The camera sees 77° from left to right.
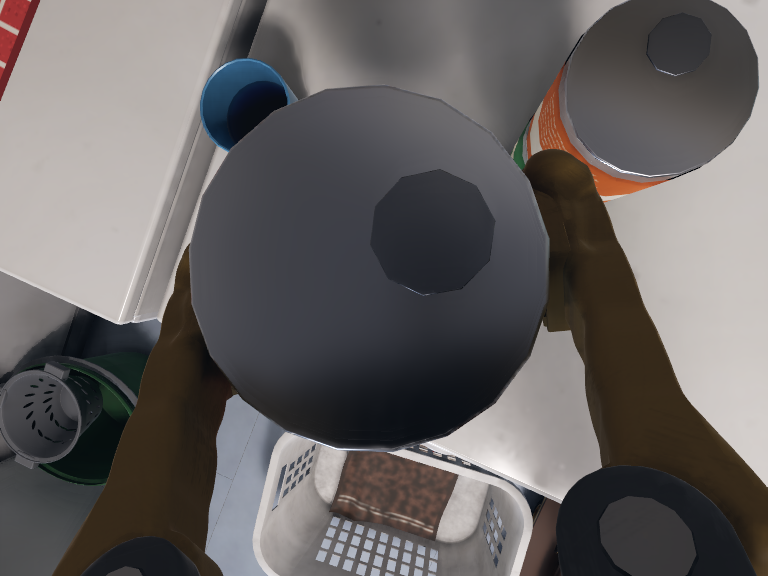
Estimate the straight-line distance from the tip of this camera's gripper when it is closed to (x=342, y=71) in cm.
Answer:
33.3

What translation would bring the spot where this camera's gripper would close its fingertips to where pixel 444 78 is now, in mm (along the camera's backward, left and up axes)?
(-270, -52, 163)

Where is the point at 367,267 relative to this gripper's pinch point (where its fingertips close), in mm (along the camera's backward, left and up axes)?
(41, 2, -9)

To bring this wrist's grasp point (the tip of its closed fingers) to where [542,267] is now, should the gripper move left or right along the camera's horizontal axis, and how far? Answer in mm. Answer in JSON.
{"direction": "right", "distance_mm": 30}

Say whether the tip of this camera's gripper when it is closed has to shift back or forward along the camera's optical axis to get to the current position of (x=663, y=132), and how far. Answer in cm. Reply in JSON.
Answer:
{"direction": "forward", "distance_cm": 5.7}

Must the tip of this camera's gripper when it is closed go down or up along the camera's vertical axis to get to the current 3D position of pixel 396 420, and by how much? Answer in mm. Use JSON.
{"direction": "down", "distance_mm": 39}

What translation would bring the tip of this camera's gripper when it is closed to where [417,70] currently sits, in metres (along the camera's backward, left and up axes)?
(-0.273, -0.029, 0.171)

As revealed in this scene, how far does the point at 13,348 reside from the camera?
1183 millimetres

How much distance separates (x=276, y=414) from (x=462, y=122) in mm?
68

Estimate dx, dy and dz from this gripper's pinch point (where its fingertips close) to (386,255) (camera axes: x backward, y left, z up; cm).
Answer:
(4.3, -0.1, -0.7)

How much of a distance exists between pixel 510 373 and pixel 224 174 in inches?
2.70

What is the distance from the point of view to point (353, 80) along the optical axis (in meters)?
0.416

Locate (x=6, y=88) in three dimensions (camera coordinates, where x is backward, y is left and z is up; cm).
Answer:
(-46.3, 36.2, 19.1)

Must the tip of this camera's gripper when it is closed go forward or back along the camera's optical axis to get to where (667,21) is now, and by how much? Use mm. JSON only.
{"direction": "forward", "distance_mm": 53}

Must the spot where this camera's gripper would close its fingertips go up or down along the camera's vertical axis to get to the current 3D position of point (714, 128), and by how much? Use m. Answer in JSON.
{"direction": "up", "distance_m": 0.050}

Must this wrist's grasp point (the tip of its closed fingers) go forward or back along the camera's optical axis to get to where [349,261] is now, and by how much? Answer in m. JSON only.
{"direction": "back", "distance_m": 0.040}

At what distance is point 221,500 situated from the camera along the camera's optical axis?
1.395 meters

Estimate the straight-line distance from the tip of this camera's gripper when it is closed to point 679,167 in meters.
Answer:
0.136

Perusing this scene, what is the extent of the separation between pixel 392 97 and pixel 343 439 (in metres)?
0.068

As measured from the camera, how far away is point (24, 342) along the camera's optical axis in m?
1.209
